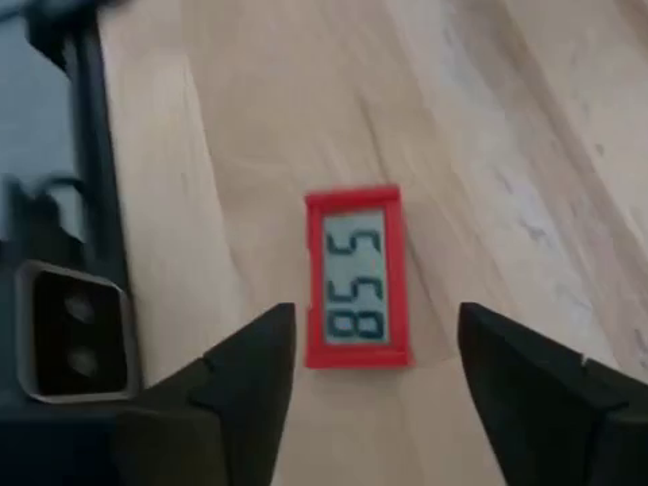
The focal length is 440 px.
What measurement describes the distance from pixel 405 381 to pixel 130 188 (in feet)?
0.450

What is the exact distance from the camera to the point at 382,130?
0.562ft

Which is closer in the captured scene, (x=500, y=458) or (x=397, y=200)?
(x=500, y=458)

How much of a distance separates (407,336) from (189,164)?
115 mm

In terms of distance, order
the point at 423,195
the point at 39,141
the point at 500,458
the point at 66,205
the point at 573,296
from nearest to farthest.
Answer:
the point at 500,458
the point at 573,296
the point at 423,195
the point at 66,205
the point at 39,141

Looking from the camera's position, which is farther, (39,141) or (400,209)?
(39,141)

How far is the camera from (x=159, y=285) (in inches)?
6.72

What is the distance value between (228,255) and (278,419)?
0.297ft

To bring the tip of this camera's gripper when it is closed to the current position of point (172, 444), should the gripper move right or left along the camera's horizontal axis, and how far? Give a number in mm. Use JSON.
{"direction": "left", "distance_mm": 28}

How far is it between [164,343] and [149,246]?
4.0cm

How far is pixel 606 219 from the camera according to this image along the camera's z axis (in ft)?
0.472

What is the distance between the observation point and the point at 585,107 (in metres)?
0.157

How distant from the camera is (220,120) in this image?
18.8cm

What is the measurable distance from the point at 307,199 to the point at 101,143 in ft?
0.350

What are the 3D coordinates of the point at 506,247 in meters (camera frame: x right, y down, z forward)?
(0.063, 0.002, 0.148)

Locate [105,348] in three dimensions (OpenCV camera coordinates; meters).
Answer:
(-0.074, 0.036, 0.149)

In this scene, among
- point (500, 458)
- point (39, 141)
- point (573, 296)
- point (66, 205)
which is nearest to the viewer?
point (500, 458)

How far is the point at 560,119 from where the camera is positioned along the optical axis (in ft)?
0.517

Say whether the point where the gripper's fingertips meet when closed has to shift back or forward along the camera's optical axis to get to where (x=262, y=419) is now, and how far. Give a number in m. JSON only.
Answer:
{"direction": "back", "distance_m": 0.033}

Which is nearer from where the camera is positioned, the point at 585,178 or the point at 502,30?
the point at 585,178

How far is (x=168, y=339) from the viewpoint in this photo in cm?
16.4

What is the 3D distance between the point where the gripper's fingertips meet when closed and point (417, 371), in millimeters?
45

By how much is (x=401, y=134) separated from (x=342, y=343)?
8.4cm

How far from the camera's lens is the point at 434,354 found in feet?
0.468

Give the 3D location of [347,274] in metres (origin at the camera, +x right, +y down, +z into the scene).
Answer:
(0.008, 0.010, 0.142)

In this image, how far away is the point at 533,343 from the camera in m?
0.079

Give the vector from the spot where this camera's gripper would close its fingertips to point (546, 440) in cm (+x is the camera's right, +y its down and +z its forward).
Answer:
(2.3, 1.3, -4.0)
